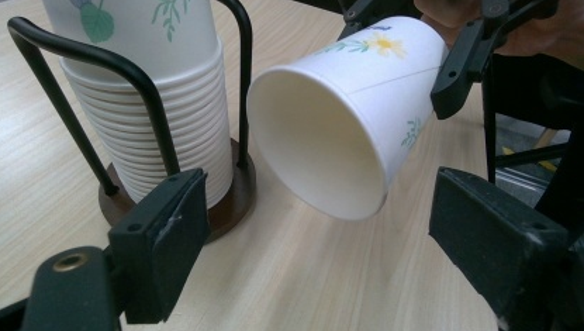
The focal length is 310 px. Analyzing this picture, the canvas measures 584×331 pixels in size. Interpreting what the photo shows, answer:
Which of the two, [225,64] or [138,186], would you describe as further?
[225,64]

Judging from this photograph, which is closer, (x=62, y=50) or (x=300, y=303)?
(x=62, y=50)

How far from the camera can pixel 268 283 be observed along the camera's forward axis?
0.188m

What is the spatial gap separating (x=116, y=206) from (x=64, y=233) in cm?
3.4

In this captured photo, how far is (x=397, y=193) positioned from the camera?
254 mm

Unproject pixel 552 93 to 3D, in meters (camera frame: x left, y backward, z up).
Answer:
(-0.285, -0.333, 0.079)

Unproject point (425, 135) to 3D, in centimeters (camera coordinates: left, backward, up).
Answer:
(-13.7, -31.3, 3.0)

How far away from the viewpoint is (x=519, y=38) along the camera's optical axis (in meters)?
0.196

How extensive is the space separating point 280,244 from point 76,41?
156mm

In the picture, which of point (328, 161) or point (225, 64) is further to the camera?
point (225, 64)

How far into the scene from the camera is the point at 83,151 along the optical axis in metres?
0.173

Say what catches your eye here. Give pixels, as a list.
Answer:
- black wire holder (132,75)

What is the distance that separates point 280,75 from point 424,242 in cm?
17.9

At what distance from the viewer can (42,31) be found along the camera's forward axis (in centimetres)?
10.6

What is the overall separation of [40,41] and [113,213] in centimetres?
11.9

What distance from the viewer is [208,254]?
0.642 feet

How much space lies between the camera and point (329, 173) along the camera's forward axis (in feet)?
0.429

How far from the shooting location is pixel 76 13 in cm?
10.6
